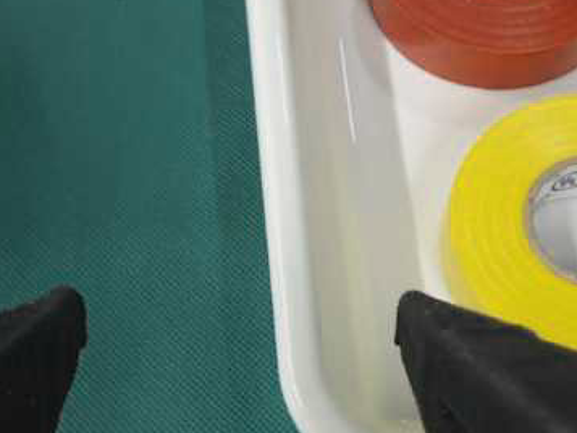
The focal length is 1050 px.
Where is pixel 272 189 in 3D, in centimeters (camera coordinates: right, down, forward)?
(-0.4, -0.6, 24.9)

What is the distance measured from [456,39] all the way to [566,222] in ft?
0.193

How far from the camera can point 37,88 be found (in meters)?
0.313

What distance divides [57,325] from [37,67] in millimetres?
194

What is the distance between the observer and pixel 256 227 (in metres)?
0.292

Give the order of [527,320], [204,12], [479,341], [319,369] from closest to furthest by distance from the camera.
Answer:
1. [479,341]
2. [319,369]
3. [527,320]
4. [204,12]

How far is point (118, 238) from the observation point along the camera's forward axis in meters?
0.290

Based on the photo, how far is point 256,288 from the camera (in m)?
0.283

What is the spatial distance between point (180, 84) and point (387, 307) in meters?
0.093

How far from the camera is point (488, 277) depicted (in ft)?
0.857

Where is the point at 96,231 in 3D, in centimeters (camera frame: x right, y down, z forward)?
(-5.4, 0.4, 29.2)

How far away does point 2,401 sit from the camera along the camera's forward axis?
0.379 ft

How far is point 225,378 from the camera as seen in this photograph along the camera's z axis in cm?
27.2

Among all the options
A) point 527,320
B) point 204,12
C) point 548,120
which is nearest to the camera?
point 527,320

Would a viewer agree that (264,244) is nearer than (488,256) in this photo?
No

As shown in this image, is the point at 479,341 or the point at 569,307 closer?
the point at 479,341

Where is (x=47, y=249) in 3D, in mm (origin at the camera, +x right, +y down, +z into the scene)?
(-67, 9, 289)

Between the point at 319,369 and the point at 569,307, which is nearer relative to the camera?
the point at 319,369

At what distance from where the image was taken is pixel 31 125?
30.7cm

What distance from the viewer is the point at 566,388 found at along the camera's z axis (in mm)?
105

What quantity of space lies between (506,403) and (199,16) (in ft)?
0.778

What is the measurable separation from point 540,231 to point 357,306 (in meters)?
0.054

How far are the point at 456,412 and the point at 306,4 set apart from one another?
197 millimetres
